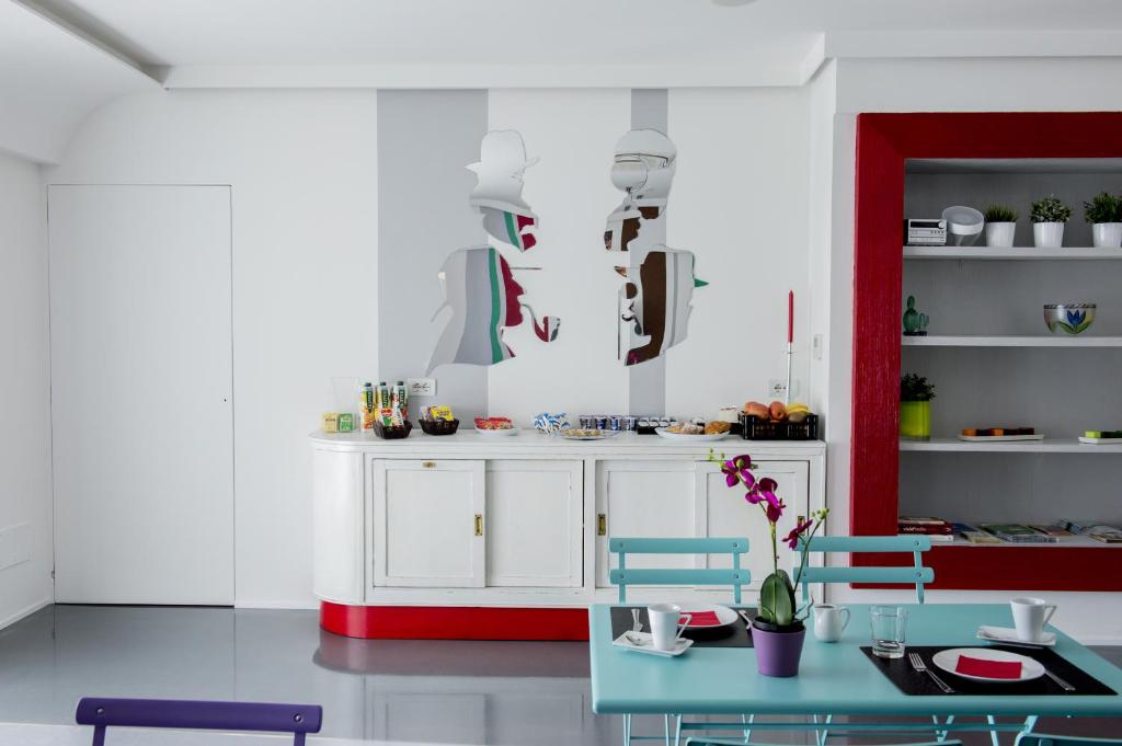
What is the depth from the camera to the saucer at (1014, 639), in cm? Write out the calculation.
Opposite edges: (977, 632), (1056, 641)
True span across the line of sight: about 21.3 cm
Apparent span = sqrt((1056 - 977)^2 + (641 - 632)^2) = 80 px
Focal length: about 880 px
Depth = focal length * true span / apparent span = 880 * 21.3 / 80 = 234.3 cm
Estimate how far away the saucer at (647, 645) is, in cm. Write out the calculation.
Opposite edges: (615, 638), (689, 649)
True span across the line of sight: about 19.0 cm
Apparent span = sqrt((689 - 615)^2 + (649 - 638)^2) = 75 px
Depth = focal length * true span / apparent span = 880 * 19.0 / 75 = 222.9 cm
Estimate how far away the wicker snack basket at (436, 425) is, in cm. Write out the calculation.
Opposite edges: (419, 424), (459, 423)
True span across the line of sight: about 20.9 cm
Apparent span = sqrt((459 - 419)^2 + (424 - 423)^2) = 40 px
Depth = focal length * true span / apparent span = 880 * 20.9 / 40 = 459.8 cm
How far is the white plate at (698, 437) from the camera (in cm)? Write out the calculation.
Opposite edges: (656, 432), (727, 437)
True span across the line of sight: about 35.6 cm
Apparent span = sqrt((727 - 656)^2 + (437 - 432)^2) = 71 px
Depth = focal length * true span / apparent span = 880 * 35.6 / 71 = 441.2 cm
